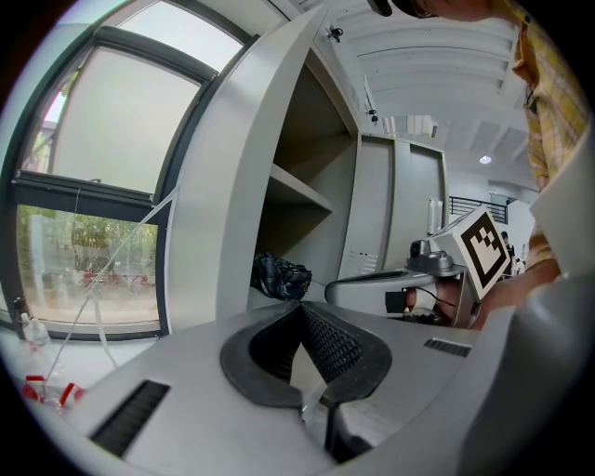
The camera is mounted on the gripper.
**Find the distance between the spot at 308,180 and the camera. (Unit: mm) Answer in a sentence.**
The distance between the lens and the spot at 308,180 is 425 mm.

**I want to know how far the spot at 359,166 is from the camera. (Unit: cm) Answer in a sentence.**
The spot at 359,166 has a depth from the camera of 32.9 cm.

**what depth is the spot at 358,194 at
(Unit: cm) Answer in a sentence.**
From where the picture was taken, the spot at 358,194 is about 33.0 cm away.

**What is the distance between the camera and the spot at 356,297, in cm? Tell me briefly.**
The depth of the spot at 356,297 is 12.0 cm.

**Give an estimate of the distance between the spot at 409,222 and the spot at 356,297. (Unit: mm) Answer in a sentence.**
The segment joining the spot at 409,222 and the spot at 356,297 has a length of 285 mm.

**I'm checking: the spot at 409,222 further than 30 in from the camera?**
No.

